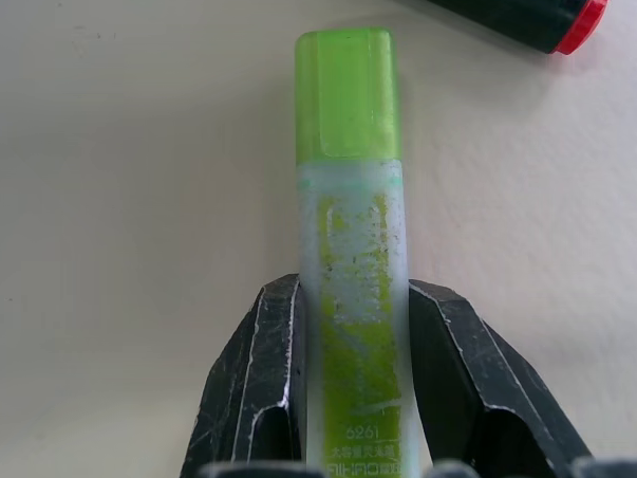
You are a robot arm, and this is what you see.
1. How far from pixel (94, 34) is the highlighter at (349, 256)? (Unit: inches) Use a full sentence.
The real-world distance between the highlighter at (349, 256) and pixel (94, 34) is approximately 3.7 inches.
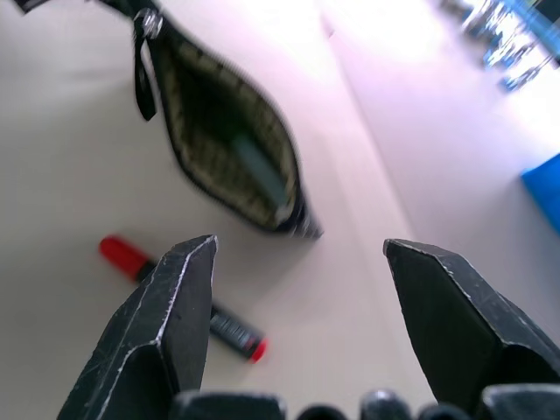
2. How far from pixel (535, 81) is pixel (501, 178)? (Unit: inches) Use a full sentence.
The real-world distance between pixel (501, 178) and pixel (535, 81) is approximately 8.4 inches.
